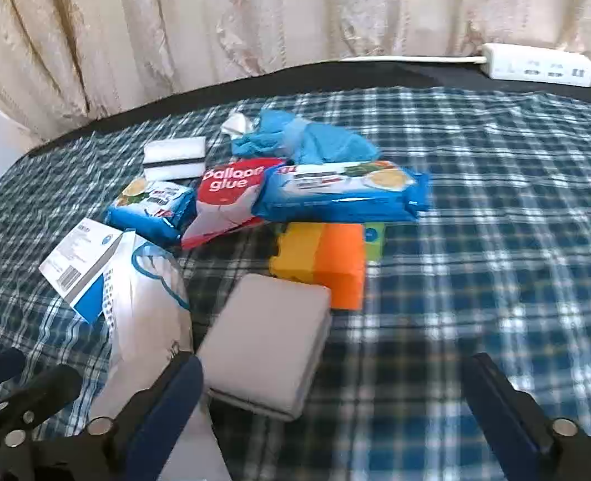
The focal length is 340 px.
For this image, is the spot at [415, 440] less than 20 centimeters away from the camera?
Yes

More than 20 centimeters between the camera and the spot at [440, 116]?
Yes

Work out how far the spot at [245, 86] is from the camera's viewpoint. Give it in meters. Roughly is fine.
Approximately 0.43 meters

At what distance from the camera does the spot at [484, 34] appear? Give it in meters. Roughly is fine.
Approximately 0.34 meters

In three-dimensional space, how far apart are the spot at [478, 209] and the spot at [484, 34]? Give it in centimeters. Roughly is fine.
Approximately 32 centimeters

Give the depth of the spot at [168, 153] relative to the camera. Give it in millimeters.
Approximately 256 millimeters

